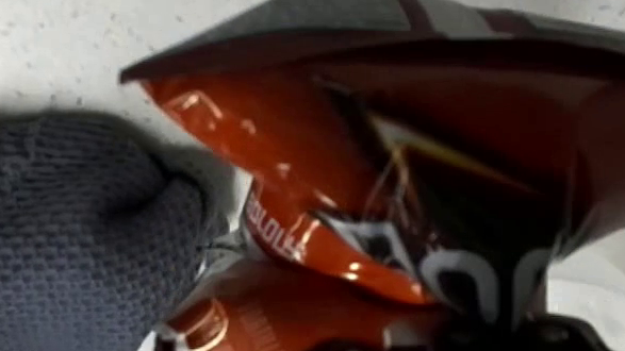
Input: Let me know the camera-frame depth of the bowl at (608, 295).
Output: About 371 mm.
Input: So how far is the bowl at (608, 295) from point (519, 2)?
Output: About 154 mm.
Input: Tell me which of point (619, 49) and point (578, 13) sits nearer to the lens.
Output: Point (619, 49).
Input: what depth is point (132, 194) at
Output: About 296 mm.
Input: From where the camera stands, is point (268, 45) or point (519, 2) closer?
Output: Point (268, 45).
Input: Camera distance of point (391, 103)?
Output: About 128 mm.
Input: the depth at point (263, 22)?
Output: About 138 mm.
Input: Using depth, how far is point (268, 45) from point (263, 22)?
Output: About 8 mm.
